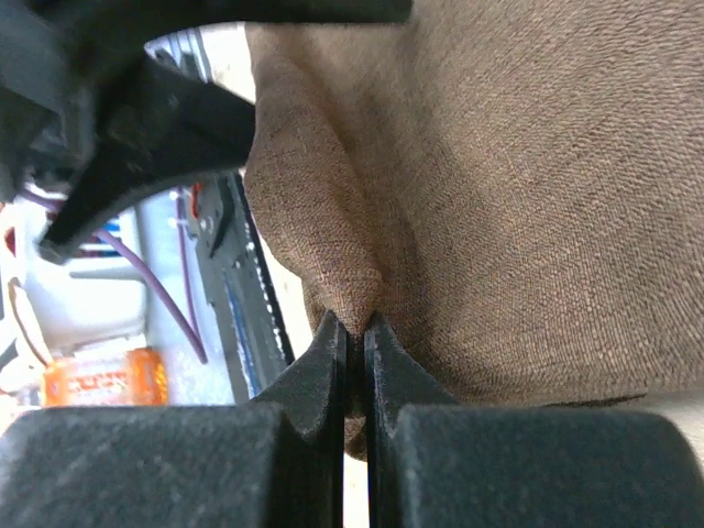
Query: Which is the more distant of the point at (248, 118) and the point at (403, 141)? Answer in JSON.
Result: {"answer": "point at (248, 118)"}
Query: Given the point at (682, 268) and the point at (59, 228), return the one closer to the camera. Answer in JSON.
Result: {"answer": "point at (682, 268)"}
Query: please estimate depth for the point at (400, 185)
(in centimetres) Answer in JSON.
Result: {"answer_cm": 17.0}
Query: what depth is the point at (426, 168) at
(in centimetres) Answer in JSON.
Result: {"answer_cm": 16.1}
